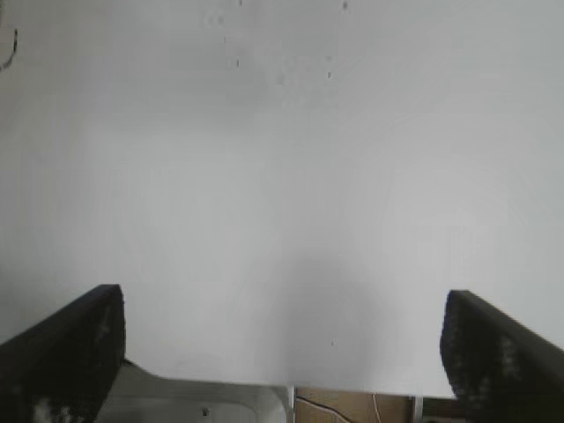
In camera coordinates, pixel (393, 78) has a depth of 31.8 centimeters.
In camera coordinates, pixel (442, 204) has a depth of 33.0 centimeters.
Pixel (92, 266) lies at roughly 35.5 centimeters from the camera.
